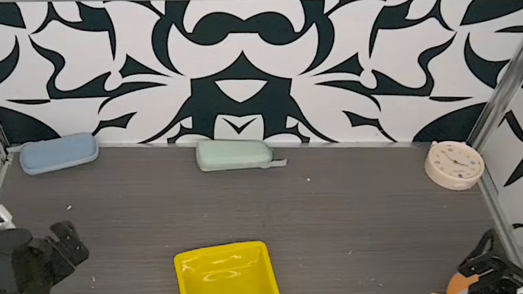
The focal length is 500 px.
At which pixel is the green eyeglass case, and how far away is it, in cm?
(211, 156), 117.1 cm
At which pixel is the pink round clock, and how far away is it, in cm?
(453, 165), 116.5 cm
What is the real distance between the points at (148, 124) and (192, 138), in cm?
11.3
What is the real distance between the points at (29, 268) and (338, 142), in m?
0.893
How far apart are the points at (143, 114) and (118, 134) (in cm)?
9.5
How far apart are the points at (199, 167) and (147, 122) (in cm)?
18.0
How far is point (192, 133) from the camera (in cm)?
124.9
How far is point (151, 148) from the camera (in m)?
1.247
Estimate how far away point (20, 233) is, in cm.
61.0
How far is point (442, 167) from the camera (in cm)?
115.7
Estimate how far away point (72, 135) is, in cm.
124.0
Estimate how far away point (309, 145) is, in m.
1.273
